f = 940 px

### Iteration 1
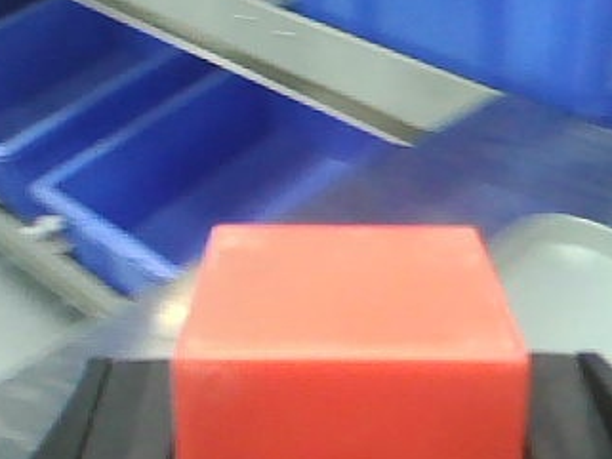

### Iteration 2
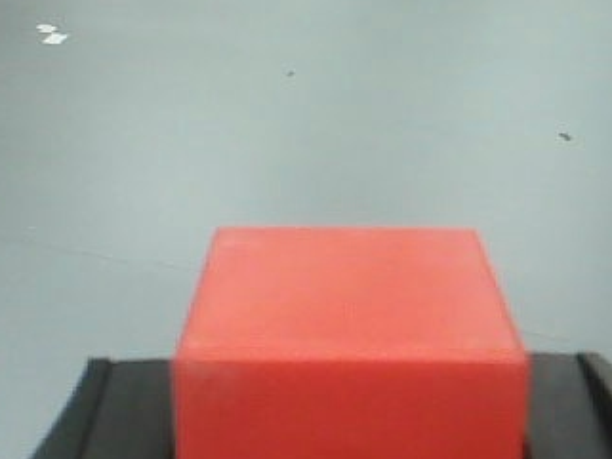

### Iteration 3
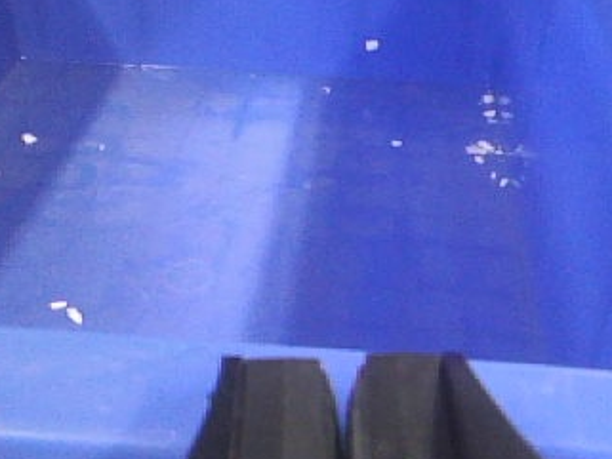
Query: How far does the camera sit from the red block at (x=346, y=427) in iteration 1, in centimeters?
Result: 8.8 cm
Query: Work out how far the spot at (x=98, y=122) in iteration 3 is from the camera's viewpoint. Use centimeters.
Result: 54.6 cm
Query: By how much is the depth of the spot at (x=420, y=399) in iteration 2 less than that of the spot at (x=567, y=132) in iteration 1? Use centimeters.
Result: 56.1 cm
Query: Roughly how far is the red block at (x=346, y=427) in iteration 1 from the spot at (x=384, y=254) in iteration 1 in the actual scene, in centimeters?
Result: 2.4 cm
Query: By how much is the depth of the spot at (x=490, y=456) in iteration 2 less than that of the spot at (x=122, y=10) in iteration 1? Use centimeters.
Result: 99.4 cm
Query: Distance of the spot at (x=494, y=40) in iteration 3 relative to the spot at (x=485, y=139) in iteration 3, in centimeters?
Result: 7.3 cm
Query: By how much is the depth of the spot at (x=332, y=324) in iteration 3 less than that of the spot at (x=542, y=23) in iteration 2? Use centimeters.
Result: 233.9 cm
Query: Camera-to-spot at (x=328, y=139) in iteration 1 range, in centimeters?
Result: 153.8 cm
